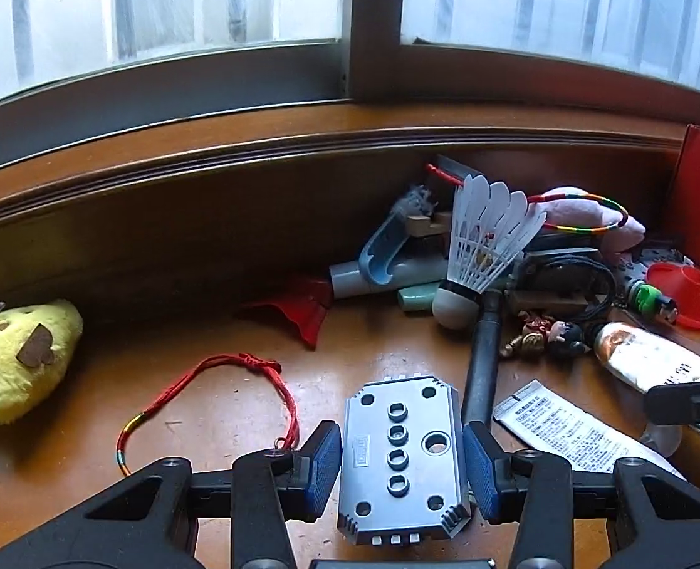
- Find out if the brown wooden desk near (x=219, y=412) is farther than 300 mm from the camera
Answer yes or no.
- No
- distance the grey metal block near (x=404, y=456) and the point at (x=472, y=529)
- 63 mm
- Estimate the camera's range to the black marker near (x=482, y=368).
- 226 mm
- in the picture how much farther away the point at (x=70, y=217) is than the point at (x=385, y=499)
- 113 mm
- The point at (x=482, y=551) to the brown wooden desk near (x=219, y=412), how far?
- 139 mm
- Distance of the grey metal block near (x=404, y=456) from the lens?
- 136 mm
